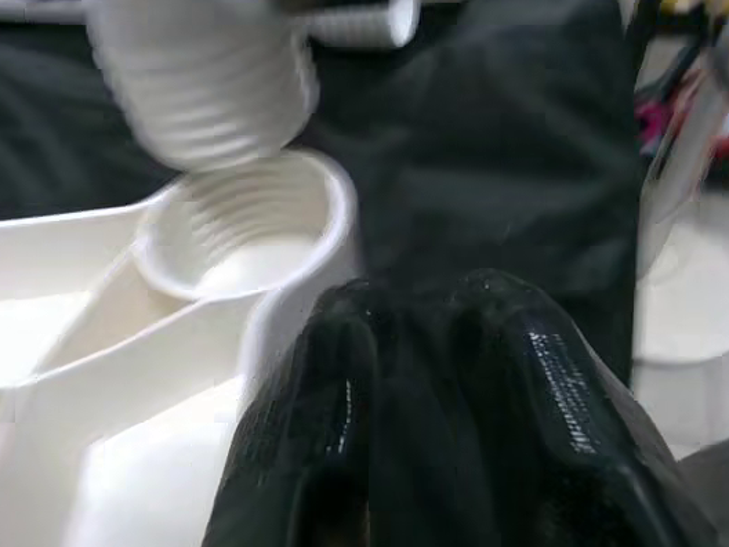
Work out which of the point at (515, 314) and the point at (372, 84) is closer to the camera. the point at (515, 314)
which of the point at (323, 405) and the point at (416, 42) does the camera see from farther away the point at (416, 42)
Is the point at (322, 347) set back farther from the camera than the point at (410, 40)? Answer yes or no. no
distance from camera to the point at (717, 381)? around 888 mm
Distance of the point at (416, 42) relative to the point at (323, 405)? around 258 mm
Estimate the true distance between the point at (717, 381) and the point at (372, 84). around 876 mm
